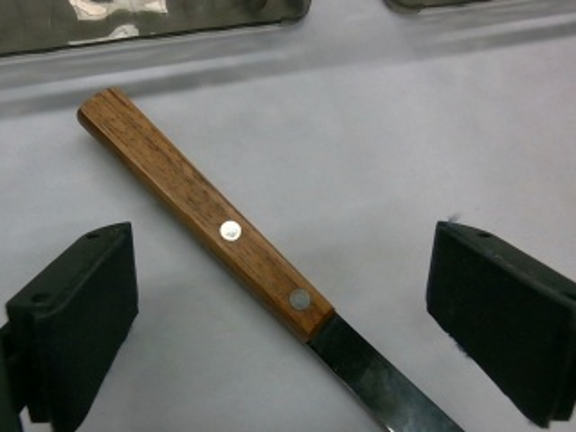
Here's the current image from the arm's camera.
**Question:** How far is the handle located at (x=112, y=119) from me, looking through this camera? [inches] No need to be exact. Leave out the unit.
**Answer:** 5

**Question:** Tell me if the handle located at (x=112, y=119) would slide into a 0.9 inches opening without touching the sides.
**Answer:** yep

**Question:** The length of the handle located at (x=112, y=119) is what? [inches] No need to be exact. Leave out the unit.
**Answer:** 4

